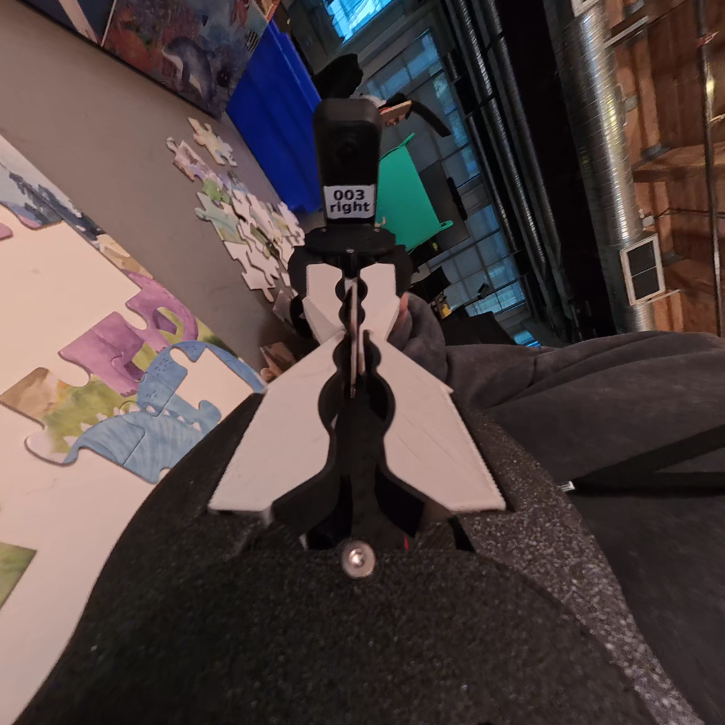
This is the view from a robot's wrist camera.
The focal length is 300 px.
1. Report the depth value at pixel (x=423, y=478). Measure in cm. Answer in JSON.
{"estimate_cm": 6.9}
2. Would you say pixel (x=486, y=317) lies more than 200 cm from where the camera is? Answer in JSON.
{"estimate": false}
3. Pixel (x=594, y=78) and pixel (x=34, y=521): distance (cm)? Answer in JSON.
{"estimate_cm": 406.9}
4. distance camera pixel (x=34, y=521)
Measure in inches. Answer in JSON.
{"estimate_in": 4.0}
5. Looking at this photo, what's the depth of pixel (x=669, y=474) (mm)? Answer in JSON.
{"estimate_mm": 238}
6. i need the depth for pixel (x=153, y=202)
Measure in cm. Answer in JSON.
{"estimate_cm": 21.6}
